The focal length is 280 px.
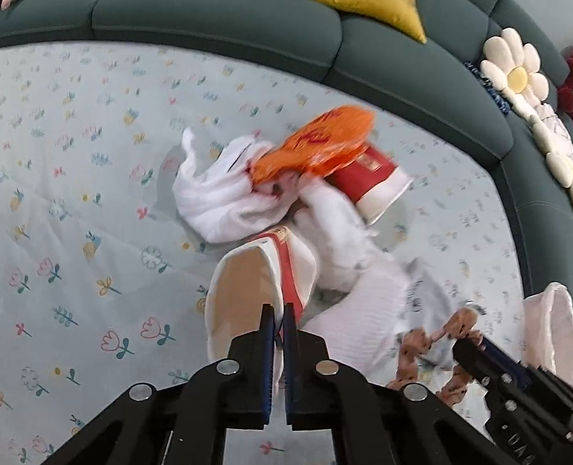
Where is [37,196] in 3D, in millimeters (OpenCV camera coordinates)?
(-211, -32, 171)

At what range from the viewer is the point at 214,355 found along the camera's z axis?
0.449 ft

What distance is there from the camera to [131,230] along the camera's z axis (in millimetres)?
191

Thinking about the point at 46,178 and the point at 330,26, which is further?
the point at 330,26

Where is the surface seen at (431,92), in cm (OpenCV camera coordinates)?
(41.2, -39.6, 65.7)

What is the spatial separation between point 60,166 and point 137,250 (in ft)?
0.387

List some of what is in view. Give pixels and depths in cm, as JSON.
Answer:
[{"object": "flattened red paper cup", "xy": [251, 293], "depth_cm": 12.5}]

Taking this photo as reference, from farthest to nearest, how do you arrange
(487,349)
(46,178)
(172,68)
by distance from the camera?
1. (172,68)
2. (46,178)
3. (487,349)

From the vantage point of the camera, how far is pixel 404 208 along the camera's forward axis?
28.7cm

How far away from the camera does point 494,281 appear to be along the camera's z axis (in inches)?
11.44

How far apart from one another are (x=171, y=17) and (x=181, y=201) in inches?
25.44

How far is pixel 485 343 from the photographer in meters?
0.152

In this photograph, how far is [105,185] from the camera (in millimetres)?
198

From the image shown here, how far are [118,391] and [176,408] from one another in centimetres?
12.2

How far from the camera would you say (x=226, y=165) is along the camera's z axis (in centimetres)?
22.8

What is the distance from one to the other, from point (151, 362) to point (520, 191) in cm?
101.4

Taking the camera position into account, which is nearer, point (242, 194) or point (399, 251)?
point (242, 194)

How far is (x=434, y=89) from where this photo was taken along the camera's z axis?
2.147 feet
